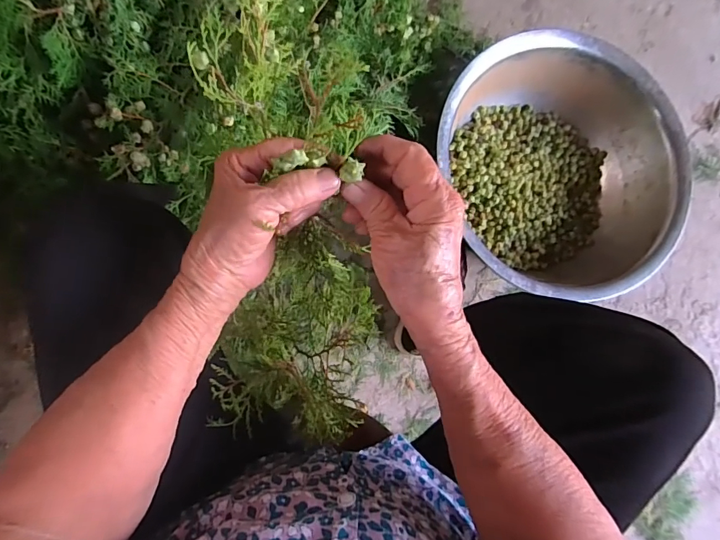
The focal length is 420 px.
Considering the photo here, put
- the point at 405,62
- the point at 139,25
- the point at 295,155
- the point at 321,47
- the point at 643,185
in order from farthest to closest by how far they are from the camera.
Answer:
the point at 643,185
the point at 405,62
the point at 321,47
the point at 139,25
the point at 295,155

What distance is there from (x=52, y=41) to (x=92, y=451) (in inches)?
20.69

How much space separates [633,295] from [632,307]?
0.024m

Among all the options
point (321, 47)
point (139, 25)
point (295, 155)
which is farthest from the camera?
point (321, 47)

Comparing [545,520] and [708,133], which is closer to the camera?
[545,520]

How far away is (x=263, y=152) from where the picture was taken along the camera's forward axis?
26.5 centimetres

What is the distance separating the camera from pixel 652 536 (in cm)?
83.1

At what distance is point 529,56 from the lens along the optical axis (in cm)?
74.2

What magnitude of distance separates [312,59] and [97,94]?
308 millimetres

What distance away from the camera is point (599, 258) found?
777mm

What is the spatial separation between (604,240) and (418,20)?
0.524 metres

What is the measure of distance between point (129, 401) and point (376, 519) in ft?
0.586

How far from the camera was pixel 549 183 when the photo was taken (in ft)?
2.676

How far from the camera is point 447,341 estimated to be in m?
0.265

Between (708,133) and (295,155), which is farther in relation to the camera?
(708,133)

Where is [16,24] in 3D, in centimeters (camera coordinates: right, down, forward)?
(-41.8, -29.9, 49.7)

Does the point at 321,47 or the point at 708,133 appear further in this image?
the point at 708,133

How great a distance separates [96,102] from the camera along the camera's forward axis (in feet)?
1.913

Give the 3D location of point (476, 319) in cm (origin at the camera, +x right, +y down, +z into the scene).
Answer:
(16.8, 7.2, 62.1)

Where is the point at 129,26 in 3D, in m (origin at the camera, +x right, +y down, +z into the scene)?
(-0.289, -0.305, 0.518)

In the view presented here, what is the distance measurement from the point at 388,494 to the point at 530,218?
62.6 centimetres

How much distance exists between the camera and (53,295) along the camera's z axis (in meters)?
0.281

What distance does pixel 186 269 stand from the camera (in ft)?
0.852
